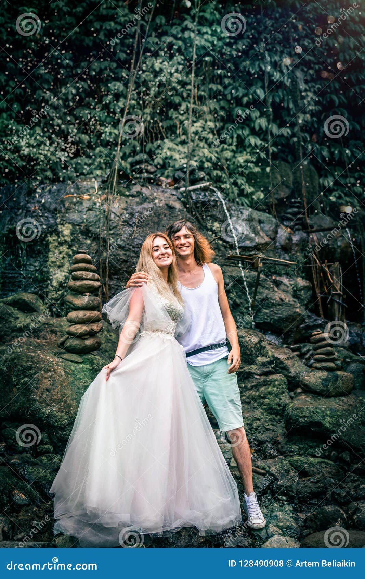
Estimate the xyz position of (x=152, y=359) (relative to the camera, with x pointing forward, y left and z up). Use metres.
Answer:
(3.28, 0.24, -0.54)

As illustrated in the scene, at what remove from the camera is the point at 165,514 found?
2930mm

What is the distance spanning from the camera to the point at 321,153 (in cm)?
934

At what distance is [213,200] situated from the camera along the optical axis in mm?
7262

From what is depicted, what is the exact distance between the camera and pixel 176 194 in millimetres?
7273

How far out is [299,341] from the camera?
6516 millimetres

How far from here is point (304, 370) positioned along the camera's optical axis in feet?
18.2

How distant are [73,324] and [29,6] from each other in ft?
22.9

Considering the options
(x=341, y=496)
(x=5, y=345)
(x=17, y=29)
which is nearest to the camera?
(x=341, y=496)

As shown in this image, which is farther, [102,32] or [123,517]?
[102,32]

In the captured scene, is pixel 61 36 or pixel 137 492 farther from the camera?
pixel 61 36

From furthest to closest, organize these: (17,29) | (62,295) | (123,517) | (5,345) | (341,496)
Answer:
(17,29) > (62,295) > (5,345) > (341,496) > (123,517)

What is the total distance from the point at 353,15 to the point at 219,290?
9136mm

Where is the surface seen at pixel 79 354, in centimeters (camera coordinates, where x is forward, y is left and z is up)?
(480, 116, -73)

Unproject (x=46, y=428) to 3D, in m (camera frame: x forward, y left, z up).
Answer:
(4.22, 1.35, -1.38)

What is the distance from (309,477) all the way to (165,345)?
202 cm

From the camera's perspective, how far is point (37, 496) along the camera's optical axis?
3.56 meters

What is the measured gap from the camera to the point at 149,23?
26.7 feet

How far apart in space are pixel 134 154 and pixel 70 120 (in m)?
1.39

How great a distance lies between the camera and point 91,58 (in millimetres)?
8719

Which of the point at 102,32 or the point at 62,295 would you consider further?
the point at 102,32

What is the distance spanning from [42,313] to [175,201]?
9.30 ft
